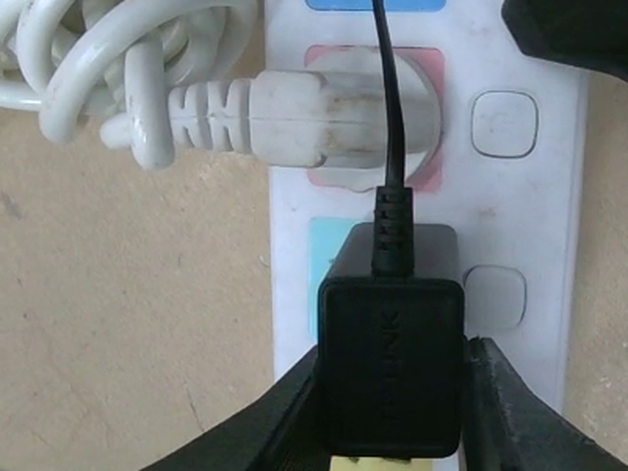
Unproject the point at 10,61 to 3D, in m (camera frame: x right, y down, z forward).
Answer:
(-0.069, -0.041, 0.172)

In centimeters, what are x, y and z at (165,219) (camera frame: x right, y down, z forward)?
(-4.6, -0.5, 22.6)

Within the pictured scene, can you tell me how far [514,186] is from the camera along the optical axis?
6.01 inches

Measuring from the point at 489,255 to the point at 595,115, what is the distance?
4.9 centimetres

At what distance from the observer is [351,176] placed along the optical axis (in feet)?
0.532

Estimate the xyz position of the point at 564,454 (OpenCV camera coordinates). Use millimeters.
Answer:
(34, 30, 87)

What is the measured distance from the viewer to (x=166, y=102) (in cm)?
14.9

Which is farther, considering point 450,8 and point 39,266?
point 39,266

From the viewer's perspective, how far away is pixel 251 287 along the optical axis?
220 millimetres

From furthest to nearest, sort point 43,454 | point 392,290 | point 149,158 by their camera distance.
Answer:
1. point 43,454
2. point 149,158
3. point 392,290

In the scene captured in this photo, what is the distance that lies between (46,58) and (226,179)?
6.8 centimetres

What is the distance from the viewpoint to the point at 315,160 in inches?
5.52

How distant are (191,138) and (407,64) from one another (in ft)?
0.164

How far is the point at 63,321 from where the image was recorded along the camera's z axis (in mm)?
251

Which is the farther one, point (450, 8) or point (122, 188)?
point (122, 188)

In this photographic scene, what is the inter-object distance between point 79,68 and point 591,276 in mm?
136

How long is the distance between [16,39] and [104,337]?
0.117 metres

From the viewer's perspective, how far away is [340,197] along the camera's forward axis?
168 mm

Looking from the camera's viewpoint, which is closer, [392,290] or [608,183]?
[392,290]

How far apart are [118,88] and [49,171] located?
0.302 ft

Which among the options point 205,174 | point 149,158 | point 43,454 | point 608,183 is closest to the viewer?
point 149,158

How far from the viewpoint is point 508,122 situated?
0.489 ft

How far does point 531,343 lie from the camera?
0.164m
